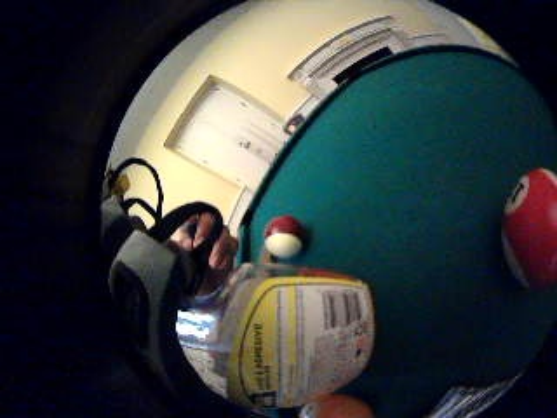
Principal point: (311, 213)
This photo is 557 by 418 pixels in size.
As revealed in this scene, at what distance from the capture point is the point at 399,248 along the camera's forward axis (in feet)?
0.308

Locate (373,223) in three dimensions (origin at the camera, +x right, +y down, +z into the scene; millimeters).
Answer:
(62, 10, 125)

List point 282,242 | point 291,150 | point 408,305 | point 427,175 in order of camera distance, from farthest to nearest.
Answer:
point 291,150 → point 282,242 → point 427,175 → point 408,305

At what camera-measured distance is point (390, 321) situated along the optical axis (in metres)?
0.070

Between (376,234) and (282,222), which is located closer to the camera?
(376,234)

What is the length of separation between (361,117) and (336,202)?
0.748ft

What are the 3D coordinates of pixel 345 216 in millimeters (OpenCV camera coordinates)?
(42, 4, 160)

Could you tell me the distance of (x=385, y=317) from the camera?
7.4 cm

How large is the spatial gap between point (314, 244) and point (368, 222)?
0.269 ft

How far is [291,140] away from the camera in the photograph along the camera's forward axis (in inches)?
23.46

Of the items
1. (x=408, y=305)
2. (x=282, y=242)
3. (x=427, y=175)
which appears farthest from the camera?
(x=282, y=242)

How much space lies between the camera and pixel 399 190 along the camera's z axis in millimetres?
115

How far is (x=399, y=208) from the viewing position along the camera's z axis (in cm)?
10.9

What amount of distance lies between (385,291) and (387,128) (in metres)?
0.222

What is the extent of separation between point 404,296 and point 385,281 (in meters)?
0.021

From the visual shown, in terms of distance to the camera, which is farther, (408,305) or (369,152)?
(369,152)

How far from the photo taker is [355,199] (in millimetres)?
159

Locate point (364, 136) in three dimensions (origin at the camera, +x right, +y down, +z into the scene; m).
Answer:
(0.094, -0.137, 0.203)

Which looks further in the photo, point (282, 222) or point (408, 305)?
point (282, 222)

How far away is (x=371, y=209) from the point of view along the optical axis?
13.4 centimetres

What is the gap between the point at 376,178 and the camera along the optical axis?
146mm

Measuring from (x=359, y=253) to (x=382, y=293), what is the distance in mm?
44

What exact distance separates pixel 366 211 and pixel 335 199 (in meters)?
0.062
